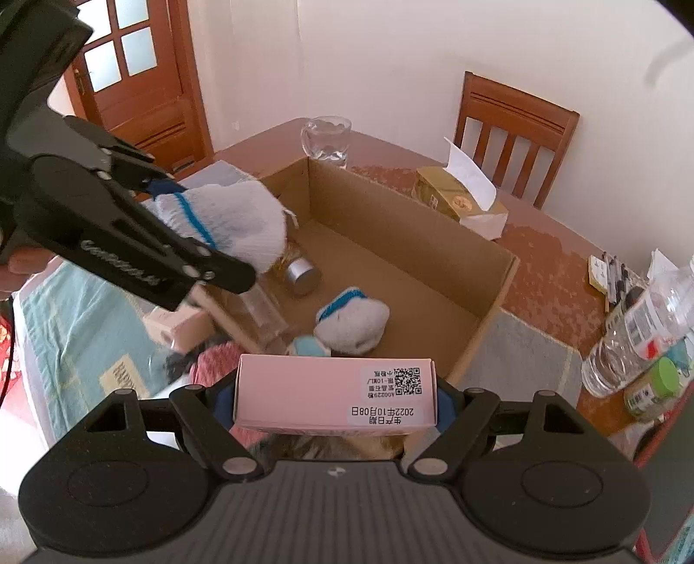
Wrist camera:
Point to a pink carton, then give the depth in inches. [334, 395], 4.2 inches
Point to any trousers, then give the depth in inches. I don't see the trousers anywhere in the frame.
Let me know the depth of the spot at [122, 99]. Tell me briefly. From the viewpoint of this photo, the spot at [122, 99] is 55.2 inches away.
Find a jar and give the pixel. [299, 271]
